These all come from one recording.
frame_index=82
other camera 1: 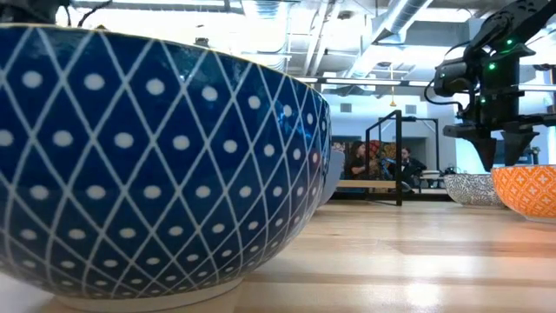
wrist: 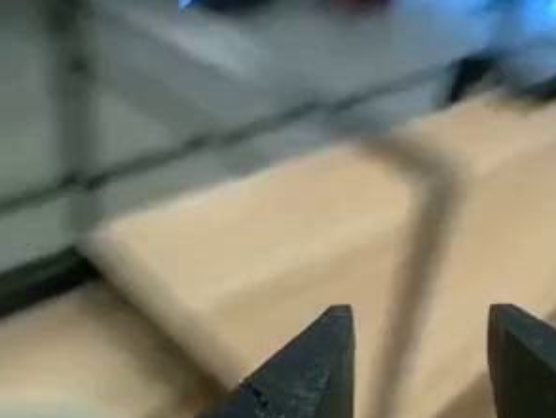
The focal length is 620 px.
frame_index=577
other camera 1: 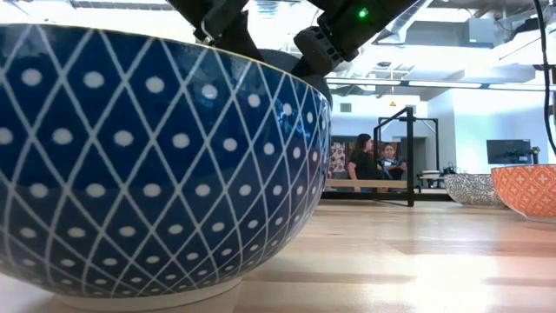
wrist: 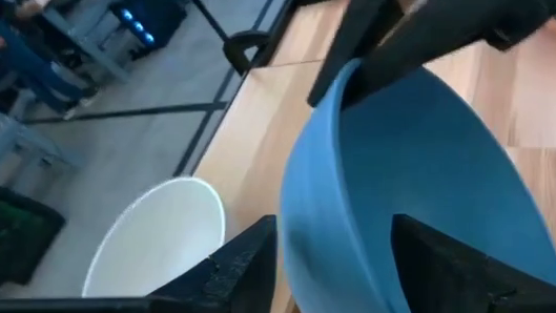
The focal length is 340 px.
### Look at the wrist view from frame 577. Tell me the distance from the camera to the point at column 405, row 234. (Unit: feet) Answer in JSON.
{"value_ft": 0.3}

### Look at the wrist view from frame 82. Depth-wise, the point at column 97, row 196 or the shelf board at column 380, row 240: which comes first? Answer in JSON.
{"value": "shelf board at column 380, row 240"}

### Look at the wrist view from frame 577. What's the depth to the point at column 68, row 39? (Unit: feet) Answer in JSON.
{"value_ft": 10.3}

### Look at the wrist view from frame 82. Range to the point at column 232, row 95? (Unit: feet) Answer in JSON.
{"value_ft": 9.1}

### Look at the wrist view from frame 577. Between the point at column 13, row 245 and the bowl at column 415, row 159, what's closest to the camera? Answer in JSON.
{"value": "bowl at column 415, row 159"}

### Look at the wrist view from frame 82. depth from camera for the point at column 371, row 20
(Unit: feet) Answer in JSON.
{"value_ft": 12.5}

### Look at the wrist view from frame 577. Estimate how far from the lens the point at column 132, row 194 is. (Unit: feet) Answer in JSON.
{"value_ft": 7.3}

